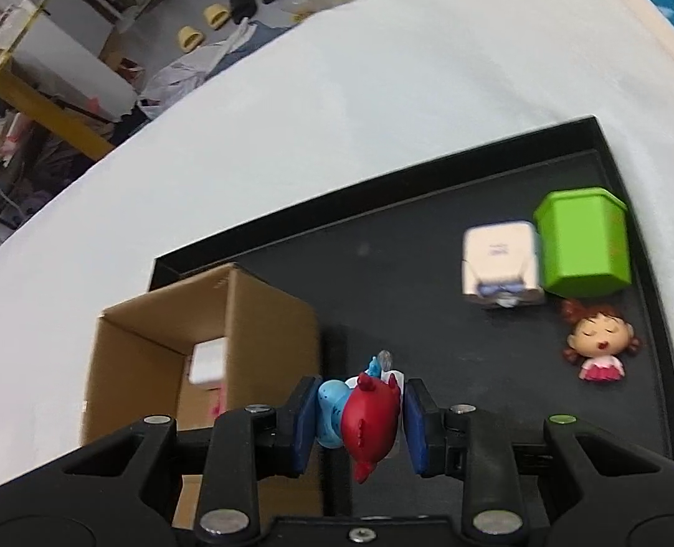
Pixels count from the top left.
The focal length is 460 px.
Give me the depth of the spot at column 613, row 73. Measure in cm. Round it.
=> 27cm
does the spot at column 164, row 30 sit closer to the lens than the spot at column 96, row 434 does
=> No
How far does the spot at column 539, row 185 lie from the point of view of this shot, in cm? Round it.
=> 28cm
